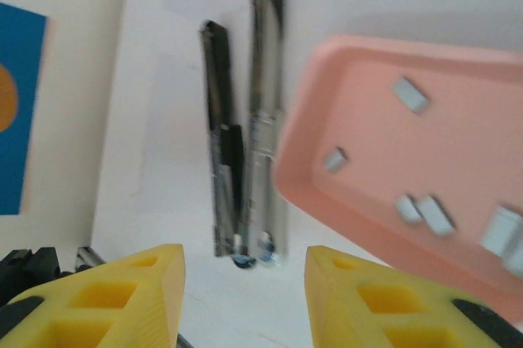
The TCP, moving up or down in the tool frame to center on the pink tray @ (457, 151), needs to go 3.4 cm down.
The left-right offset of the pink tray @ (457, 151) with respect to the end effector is 13.6 cm to the right.
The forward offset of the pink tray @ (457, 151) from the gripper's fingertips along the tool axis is 12.4 cm.
